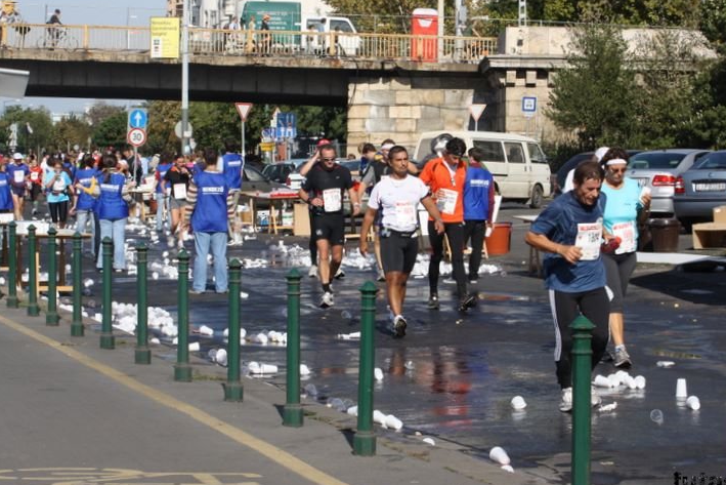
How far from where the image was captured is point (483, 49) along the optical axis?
58.8m

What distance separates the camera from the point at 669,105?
52694mm

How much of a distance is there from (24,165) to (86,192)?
45.7 ft

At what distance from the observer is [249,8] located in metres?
65.7

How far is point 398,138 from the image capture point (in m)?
59.4

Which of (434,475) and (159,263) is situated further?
(159,263)

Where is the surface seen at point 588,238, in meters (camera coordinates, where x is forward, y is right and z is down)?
(10.15, 1.43, -0.03)

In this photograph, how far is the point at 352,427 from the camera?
391 inches

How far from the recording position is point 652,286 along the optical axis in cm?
2017

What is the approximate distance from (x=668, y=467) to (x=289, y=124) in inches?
2188

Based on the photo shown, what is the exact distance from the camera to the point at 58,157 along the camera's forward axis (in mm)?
36901

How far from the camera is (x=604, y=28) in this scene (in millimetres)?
53357

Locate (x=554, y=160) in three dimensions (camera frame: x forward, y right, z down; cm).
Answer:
(5379, 645, -276)

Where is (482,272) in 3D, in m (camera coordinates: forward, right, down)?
(23.18, 1.74, 0.43)

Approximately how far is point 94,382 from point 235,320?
1820mm

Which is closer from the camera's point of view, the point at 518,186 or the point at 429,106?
the point at 518,186

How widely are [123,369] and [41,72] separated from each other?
45471 mm

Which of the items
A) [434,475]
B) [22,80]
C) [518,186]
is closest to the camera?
[434,475]

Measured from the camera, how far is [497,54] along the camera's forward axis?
184ft

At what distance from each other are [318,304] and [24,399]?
7657 millimetres

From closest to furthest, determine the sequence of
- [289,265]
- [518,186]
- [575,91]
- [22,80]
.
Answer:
1. [22,80]
2. [289,265]
3. [518,186]
4. [575,91]

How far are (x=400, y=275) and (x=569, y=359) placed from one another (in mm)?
5011
